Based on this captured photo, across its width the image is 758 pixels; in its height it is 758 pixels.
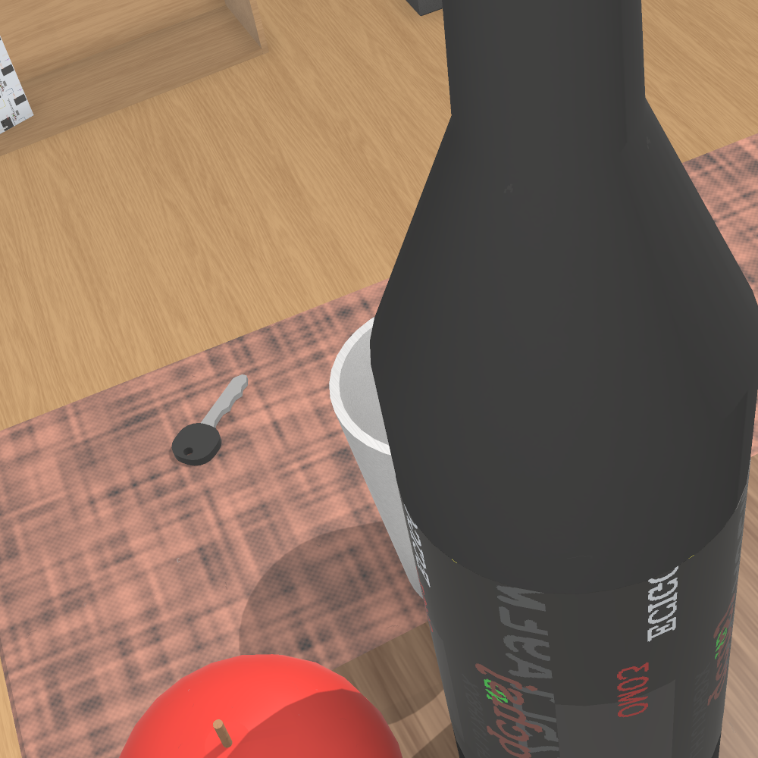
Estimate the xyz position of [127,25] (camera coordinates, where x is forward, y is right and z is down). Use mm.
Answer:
(2038, -414, -583)

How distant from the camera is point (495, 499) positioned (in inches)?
8.90

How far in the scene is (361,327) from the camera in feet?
1.254

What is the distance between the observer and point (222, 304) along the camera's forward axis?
5.216 ft

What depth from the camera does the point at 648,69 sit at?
70.84 inches

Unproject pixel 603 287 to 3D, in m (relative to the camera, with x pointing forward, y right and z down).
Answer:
(0.203, 0.037, -0.015)

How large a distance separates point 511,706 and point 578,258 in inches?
5.03

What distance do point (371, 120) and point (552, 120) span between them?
65.48 inches

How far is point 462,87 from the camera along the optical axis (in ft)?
0.633

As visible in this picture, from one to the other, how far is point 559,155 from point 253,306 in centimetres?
139.9

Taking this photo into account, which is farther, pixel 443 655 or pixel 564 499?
pixel 443 655

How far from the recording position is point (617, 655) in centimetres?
26.0

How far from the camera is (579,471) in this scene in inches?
8.50

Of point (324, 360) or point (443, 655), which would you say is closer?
point (443, 655)

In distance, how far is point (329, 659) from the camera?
0.414m

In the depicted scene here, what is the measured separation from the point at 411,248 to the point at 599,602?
8.1 centimetres

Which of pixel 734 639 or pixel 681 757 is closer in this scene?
pixel 681 757
